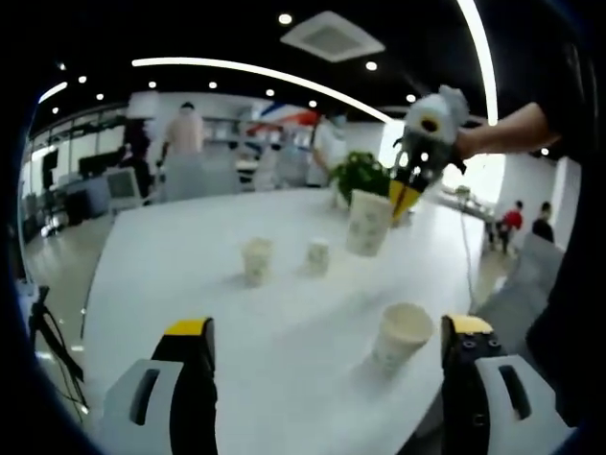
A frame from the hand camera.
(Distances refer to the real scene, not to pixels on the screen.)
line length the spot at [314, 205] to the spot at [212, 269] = 71 cm
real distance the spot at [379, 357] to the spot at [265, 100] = 594 cm
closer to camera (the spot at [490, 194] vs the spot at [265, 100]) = the spot at [490, 194]
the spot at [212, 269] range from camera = 45 cm
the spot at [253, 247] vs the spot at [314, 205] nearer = the spot at [253, 247]
